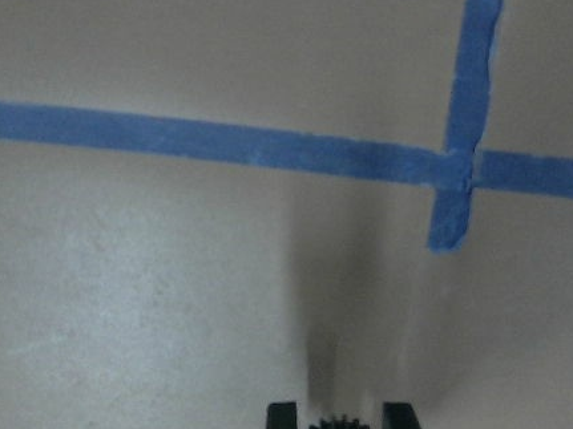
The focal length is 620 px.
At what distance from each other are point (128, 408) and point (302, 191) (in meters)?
0.08

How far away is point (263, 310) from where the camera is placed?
0.555 ft

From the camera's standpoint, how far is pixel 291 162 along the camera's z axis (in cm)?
16.2

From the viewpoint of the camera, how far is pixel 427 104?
0.515 feet

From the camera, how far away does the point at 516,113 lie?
6.14 inches

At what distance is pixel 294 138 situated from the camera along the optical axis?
161mm

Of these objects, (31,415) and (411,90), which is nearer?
(411,90)

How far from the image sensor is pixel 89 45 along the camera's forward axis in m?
0.16

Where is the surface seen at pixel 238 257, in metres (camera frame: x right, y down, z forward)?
(-0.013, 0.012, 0.167)

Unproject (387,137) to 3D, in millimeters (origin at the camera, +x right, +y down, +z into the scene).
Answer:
(26, -20, 159)

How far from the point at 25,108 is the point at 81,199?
0.091 ft

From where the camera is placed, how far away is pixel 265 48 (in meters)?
0.16

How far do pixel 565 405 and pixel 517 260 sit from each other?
4.4cm

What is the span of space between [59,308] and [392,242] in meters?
0.09

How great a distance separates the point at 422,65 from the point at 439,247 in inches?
1.86

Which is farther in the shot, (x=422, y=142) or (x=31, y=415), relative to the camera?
(x=31, y=415)

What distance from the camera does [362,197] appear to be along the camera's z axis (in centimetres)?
16.2

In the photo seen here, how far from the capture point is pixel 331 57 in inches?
6.16

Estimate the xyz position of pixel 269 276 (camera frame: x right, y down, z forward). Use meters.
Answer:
(-0.005, 0.017, 0.168)

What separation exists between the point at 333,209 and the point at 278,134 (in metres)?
0.02
